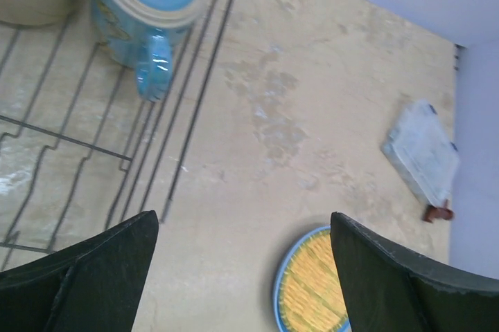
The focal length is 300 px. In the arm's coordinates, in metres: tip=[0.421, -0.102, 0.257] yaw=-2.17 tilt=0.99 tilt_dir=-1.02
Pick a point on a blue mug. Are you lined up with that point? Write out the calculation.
Blue mug: at (142, 27)
Going straight down, the gripper lands at: (141, 192)
Offset right in the image ≈ -0.027 m
Offset up in the image ≈ 0.134 m
Image right, in the arm's axes = (cos(yaw), sin(yaw)) = (cos(-2.17), sin(-2.17)) = (-0.564, -0.826)
Image up, in the arm's axes = (-sin(yaw), cos(yaw)) = (0.826, -0.564)
Move = offset right × image right + offset up × image up = -0.027 × (-0.564, -0.826) + 0.134 × (0.826, -0.564) = (0.126, -0.053) m
Goal = tip + move = (0.421, -0.102) + (0.126, -0.053) = (0.547, -0.155) m
Length of the move = √(0.126² + (-0.053)²) = 0.137 m
Lined up (within 0.02 m)? 0.137 ≥ 0.02, so no
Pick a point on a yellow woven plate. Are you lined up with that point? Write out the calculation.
Yellow woven plate: at (309, 306)
Going straight down, the gripper lands at: (141, 192)
Offset right in the image ≈ 0.257 m
Offset up in the image ≈ -0.187 m
Image right, in the arm's axes = (cos(yaw), sin(yaw)) = (cos(-2.17), sin(-2.17)) = (-0.564, -0.826)
Image up, in the arm's axes = (-sin(yaw), cos(yaw)) = (0.826, -0.564)
Move = offset right × image right + offset up × image up = 0.257 × (-0.564, -0.826) + (-0.187) × (0.826, -0.564) = (-0.299, -0.107) m
Goal = tip + move = (0.421, -0.102) + (-0.299, -0.107) = (0.122, -0.209) m
Length of the move = √((-0.299)² + (-0.107)²) = 0.318 m
Lined up (within 0.02 m)? 0.318 ≥ 0.02, so no
